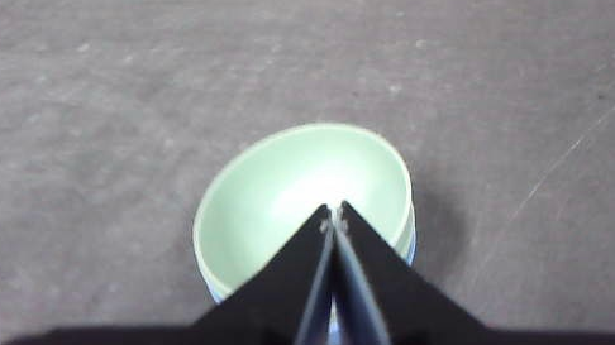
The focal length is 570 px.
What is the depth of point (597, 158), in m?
0.453
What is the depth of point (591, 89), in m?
0.520
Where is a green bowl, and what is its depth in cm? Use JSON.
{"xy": [270, 188], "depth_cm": 41.5}
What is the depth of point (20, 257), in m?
0.457
